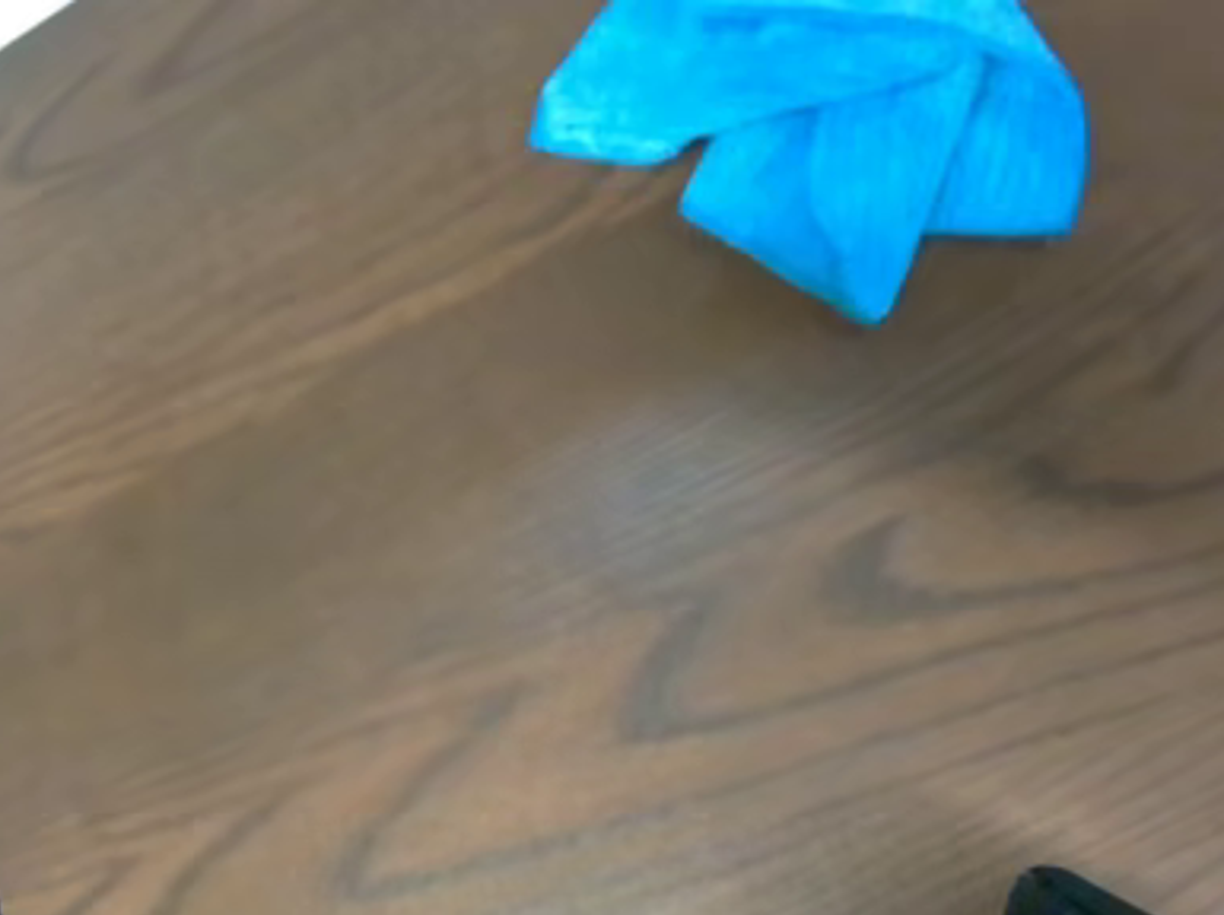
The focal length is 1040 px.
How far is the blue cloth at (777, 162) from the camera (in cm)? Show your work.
True size ≈ 19.8 cm
Edges: (596, 162), (1085, 162)
Apparent size = 1085 − 596 = 489 px
Distance = focal length × true size / apparent size = 1040 × 19.8 / 489 = 42.1 cm
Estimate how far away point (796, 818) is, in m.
0.37
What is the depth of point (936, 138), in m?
0.40
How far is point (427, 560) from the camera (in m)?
0.45
